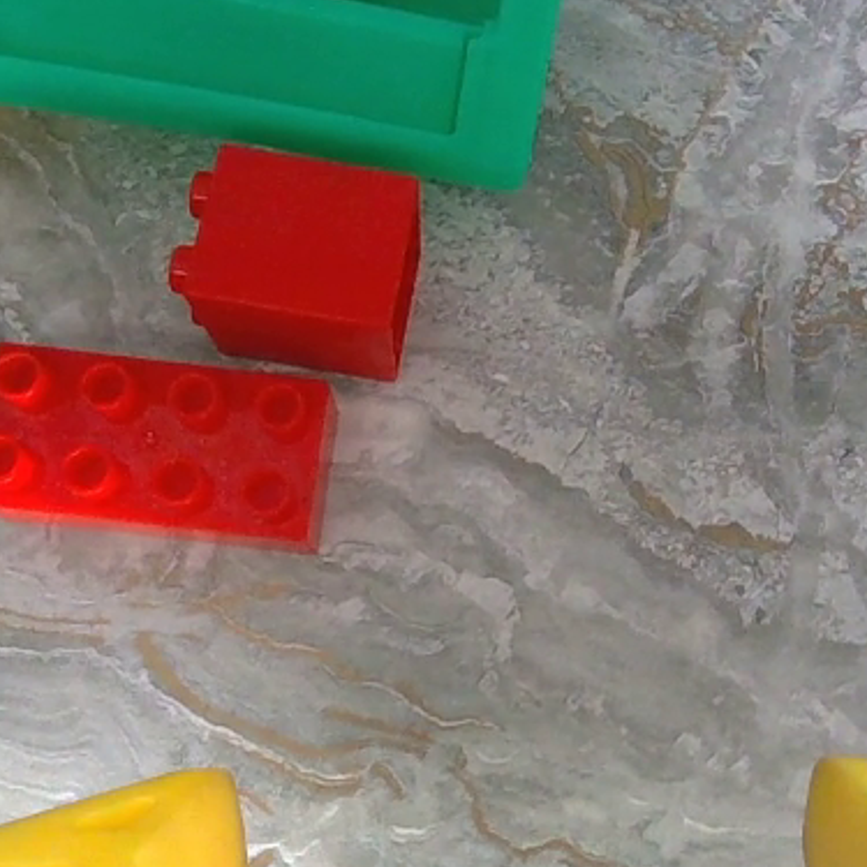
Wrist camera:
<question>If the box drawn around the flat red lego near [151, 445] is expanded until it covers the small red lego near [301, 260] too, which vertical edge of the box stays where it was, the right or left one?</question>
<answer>left</answer>
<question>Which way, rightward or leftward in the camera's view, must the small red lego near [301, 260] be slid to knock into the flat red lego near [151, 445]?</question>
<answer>leftward</answer>
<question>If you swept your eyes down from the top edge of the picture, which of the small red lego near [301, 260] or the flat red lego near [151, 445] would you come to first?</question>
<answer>the small red lego</answer>
